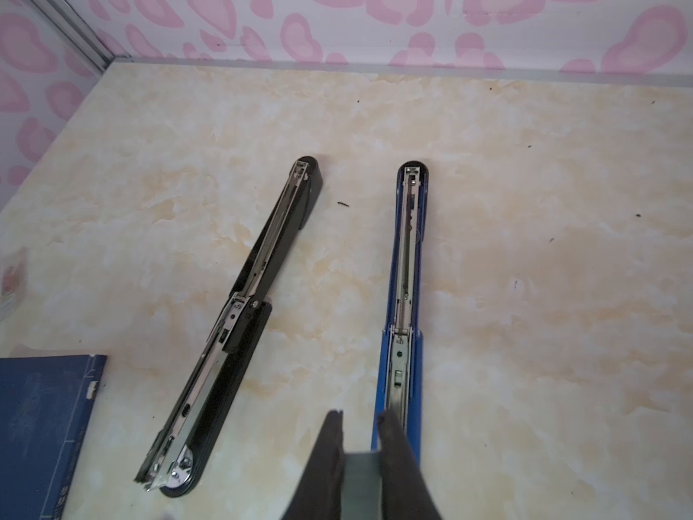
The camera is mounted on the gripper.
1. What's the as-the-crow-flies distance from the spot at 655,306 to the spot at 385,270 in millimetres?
199 millimeters
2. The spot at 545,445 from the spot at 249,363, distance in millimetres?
231 millimeters
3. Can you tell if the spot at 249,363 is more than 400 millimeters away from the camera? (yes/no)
No
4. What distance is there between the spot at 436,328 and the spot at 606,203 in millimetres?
175 millimeters
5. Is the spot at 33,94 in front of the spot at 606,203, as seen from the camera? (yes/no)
No
